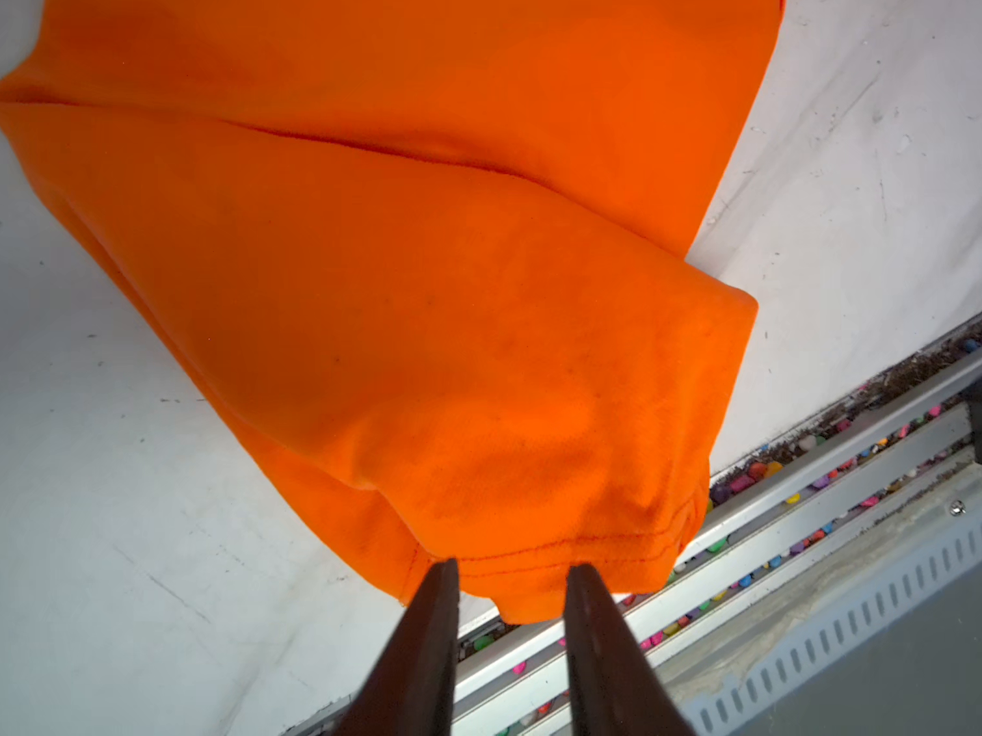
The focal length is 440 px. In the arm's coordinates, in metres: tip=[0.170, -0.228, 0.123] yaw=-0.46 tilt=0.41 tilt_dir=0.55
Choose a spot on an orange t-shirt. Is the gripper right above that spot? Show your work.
Orange t-shirt: at (383, 168)
Where the gripper would land: (475, 456)
Offset right in the picture ≈ -0.030 m
Offset up in the picture ≈ 0.100 m
Picture right, in the arm's axes = (cos(yaw), sin(yaw)) = (cos(-0.46), sin(-0.46)) = (0.896, -0.444)
Picture up, in the arm's axes = (-sin(yaw), cos(yaw)) = (0.444, 0.896)
Move = offset right × picture right + offset up × picture up = -0.030 × (0.896, -0.444) + 0.100 × (0.444, 0.896) = (0.018, 0.103) m
New position = tip + move = (0.170, -0.228) + (0.018, 0.103) = (0.188, -0.125) m
Length of the move = √(0.018² + 0.103²) = 0.105 m
Lined up (within 0.02 m)? 0.105 ≥ 0.02, so no
